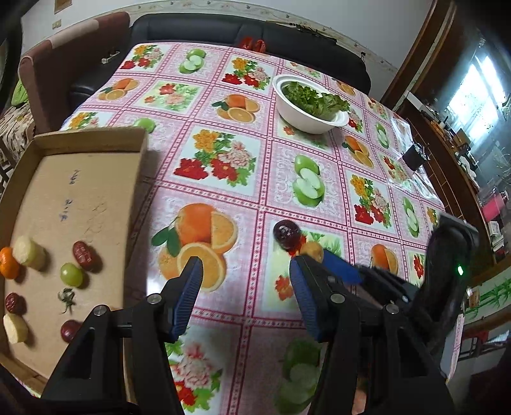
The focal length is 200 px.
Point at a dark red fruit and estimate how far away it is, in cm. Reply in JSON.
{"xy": [286, 231], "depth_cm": 18.9}
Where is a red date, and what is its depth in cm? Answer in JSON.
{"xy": [86, 257], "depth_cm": 12.7}
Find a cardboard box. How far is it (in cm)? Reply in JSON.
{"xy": [84, 208], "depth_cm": 16.0}
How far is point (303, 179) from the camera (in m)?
0.26
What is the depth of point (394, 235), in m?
0.25
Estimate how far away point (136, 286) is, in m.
0.15
